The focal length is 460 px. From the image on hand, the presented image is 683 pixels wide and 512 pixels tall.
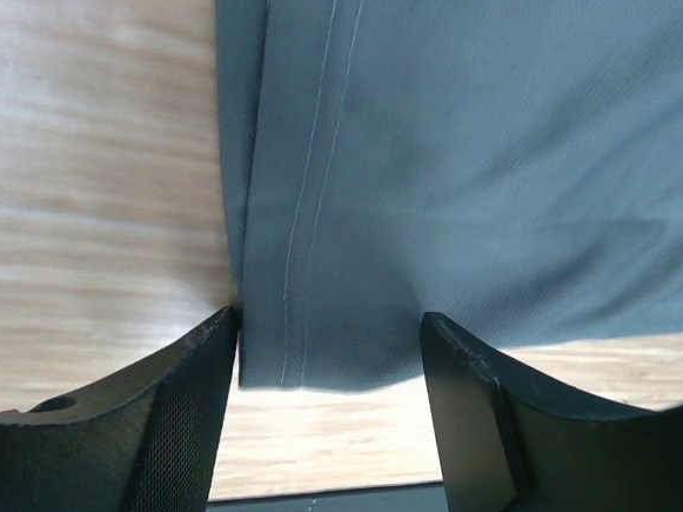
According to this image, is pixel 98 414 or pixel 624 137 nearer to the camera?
pixel 98 414

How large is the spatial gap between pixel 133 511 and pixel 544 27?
146 mm

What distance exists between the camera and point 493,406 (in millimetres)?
84

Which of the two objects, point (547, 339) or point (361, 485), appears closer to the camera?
point (547, 339)

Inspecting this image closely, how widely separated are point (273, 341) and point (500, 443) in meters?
0.09

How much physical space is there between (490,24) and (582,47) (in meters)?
0.03

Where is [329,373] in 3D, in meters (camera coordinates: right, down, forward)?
(-0.005, 0.045, 0.175)

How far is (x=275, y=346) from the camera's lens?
0.16m

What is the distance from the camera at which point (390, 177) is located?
0.14m

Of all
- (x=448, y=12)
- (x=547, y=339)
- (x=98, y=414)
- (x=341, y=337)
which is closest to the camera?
(x=98, y=414)

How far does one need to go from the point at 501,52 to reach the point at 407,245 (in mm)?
63

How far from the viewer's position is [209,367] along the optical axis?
11.5 centimetres

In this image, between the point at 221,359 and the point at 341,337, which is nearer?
the point at 221,359

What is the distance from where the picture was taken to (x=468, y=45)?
122mm

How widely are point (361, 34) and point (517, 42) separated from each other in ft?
0.15

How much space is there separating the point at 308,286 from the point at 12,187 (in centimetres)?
8.4

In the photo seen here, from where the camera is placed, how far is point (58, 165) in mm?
112

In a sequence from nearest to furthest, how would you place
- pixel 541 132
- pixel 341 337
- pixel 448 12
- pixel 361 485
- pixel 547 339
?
pixel 448 12
pixel 541 132
pixel 341 337
pixel 547 339
pixel 361 485

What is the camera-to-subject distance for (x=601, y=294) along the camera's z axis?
19.1cm

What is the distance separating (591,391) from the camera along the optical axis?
0.788 ft

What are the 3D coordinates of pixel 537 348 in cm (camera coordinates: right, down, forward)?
(8.9, 4.2, 20.6)

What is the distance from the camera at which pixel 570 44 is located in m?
0.13

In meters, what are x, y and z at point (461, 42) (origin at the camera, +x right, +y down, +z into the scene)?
(0.031, -0.056, 0.121)
